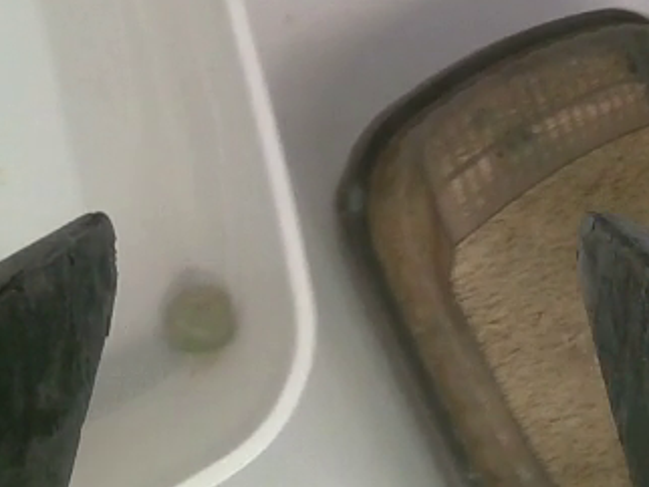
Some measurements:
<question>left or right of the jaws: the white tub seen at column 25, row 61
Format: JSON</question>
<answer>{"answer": "left"}</answer>
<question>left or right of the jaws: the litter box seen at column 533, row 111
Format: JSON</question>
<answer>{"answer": "right"}</answer>
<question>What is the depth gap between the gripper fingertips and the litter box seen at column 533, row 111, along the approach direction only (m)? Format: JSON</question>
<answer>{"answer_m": 0.189}</answer>
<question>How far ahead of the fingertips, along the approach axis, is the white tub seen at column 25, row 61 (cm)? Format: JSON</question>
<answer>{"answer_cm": 18.6}</answer>
